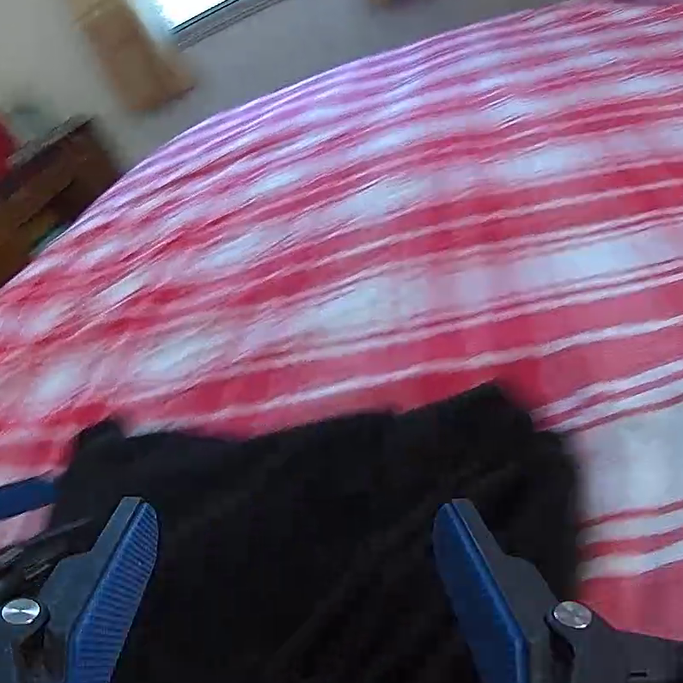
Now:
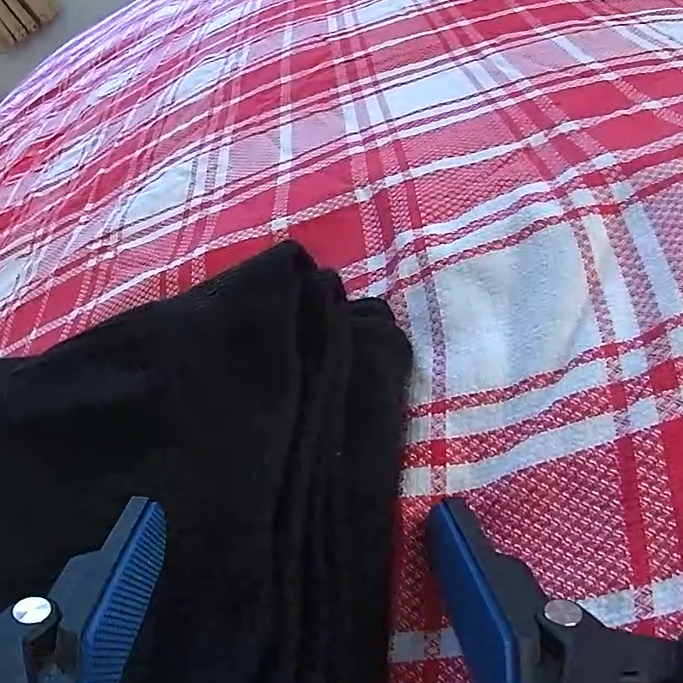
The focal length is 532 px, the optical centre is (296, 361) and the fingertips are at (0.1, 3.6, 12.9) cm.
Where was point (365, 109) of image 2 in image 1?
[537, 270]
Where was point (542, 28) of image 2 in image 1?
out of view
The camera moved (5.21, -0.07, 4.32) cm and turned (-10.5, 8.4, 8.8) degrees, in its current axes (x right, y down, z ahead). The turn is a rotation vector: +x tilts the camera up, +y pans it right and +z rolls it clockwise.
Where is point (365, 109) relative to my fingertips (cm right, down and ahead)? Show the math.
Match in image 1: (537, 270)
Lens distortion: too large to triangulate
Depth by eye: about 23.3 cm
Right of the camera: about 3.3 cm
Down from the camera: about -12.1 cm
Offset = (right, down, depth) - fingertips = (3.3, -12.1, 23.3) - (0.1, 3.6, 12.9) = (3.2, -15.7, 10.4) cm
Is that point where the fingertips would close? no
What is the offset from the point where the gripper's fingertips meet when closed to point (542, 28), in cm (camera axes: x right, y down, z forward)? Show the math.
Match in image 1: out of view, so can't triangulate
Depth by eye: about 21.2 cm
Right of the camera: about 12.7 cm
Down from the camera: about -17.2 cm
Offset = (right, down, depth) - fingertips = (12.7, -17.2, 21.2) - (0.1, 3.6, 12.9) = (12.6, -20.8, 8.3) cm
Is that point where the fingertips would close? no
